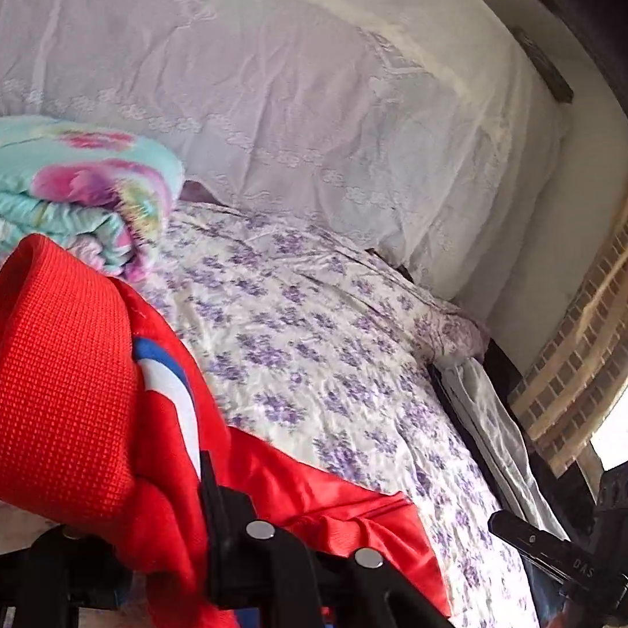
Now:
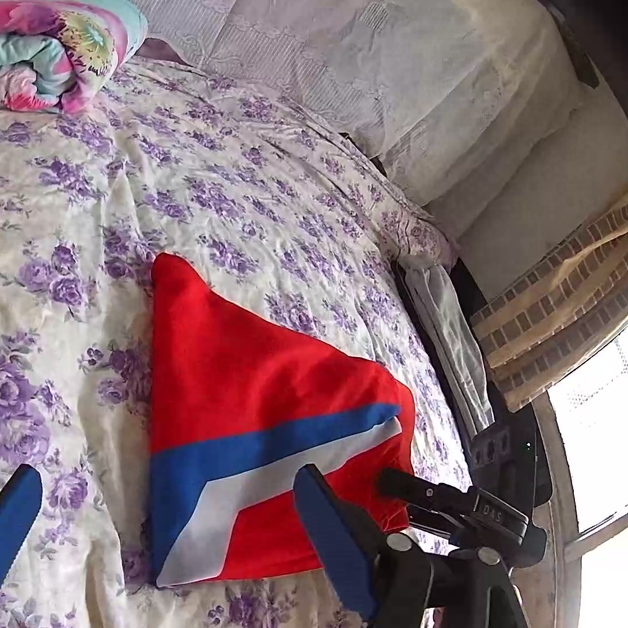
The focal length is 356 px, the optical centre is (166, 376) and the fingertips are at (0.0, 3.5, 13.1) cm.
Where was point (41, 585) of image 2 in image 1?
out of view
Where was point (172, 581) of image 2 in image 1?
out of view
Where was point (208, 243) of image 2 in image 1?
[263, 401]
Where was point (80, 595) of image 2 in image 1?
out of view
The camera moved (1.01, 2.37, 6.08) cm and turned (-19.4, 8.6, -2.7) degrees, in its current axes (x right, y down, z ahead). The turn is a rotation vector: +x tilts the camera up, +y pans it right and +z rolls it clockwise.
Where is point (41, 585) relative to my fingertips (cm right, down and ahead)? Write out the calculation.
In image 1: out of view, so can't triangulate
Depth ≈ 11.3 cm
Right of the camera ≈ -4.8 cm
Down from the camera ≈ 8.0 cm
From the fingertips = (right, down, depth) - fingertips = (-4.8, 8.0, 11.3) - (0.0, 3.5, 13.1) = (-4.8, 4.5, -1.8) cm
Between the fingers? no
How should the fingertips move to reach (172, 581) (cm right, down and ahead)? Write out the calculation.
In image 1: out of view, so can't triangulate
Depth ≈ 14.6 cm
Right of the camera ≈ 0.3 cm
Down from the camera ≈ 9.6 cm
From the fingertips = (right, down, depth) - fingertips = (0.3, 9.6, 14.6) - (0.0, 3.5, 13.1) = (0.3, 6.1, 1.5) cm
Between the fingers? no
